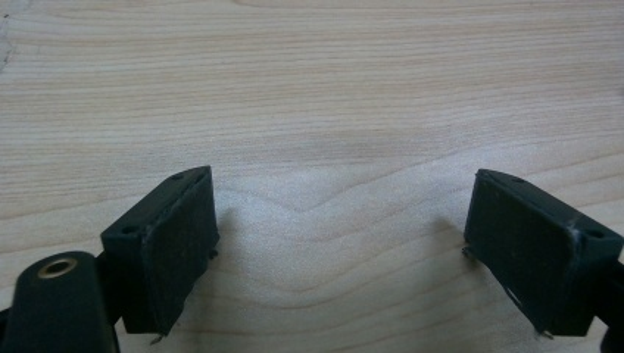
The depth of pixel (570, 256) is 6.1 cm.
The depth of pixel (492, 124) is 12.1 cm.
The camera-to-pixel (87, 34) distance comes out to 14.0 cm.
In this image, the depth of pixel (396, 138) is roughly 11.7 cm.
